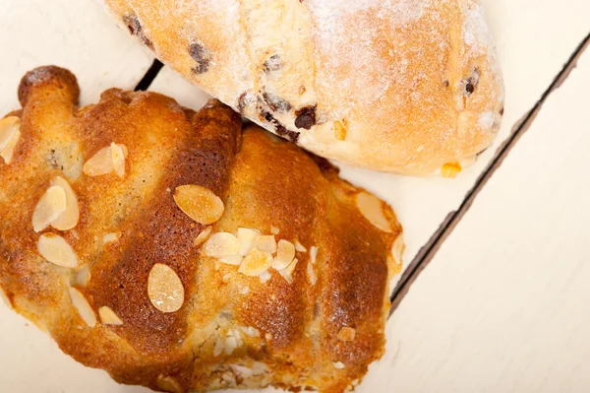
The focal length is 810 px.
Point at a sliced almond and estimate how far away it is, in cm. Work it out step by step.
Pixel: (70, 207)
Opposite edges: (64, 178), (68, 229)
Size in the image = √((68 − 64)² + (229 − 178)²) = 51 px
Actual size ≈ 1.8 cm
Distance = focal length × actual size ÷ size in the image = 810 × 1.8 ÷ 51 = 28.6 cm
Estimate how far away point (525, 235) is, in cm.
32.8
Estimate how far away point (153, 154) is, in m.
0.29
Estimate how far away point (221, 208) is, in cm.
28.3
